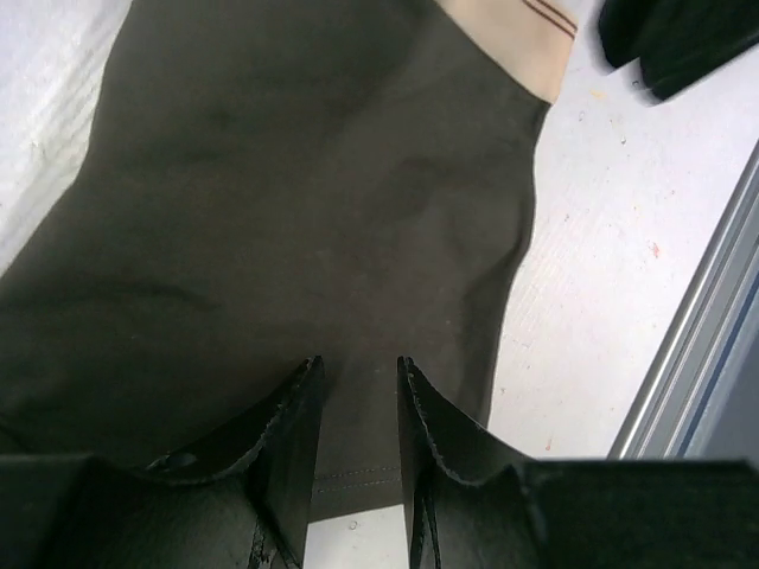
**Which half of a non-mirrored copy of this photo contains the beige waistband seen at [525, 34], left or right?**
right

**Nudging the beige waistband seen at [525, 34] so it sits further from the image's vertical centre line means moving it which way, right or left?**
right

